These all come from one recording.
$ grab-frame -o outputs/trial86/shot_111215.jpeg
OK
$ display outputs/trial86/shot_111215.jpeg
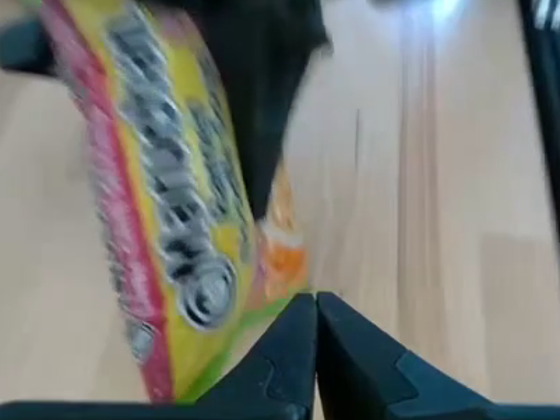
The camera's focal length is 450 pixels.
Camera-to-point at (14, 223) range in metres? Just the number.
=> 0.241
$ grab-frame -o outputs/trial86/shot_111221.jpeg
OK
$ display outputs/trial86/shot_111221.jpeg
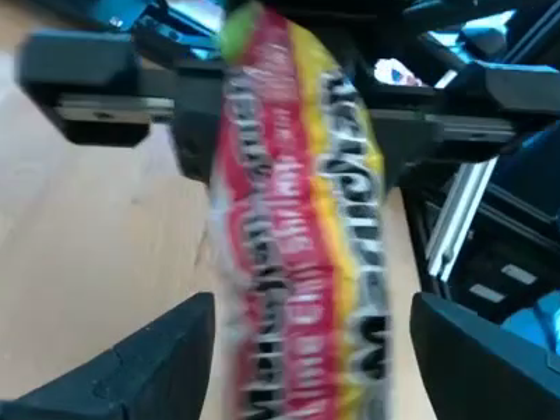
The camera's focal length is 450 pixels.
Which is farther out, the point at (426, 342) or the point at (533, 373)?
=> point at (426, 342)
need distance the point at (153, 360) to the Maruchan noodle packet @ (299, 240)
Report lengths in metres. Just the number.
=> 0.049
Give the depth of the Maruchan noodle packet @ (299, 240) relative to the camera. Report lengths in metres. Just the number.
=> 0.108
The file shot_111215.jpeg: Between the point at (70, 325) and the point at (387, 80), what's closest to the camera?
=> point at (70, 325)
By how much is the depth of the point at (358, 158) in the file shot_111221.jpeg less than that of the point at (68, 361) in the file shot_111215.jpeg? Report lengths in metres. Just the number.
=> 0.092
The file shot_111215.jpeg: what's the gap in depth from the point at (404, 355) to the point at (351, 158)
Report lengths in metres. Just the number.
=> 0.211
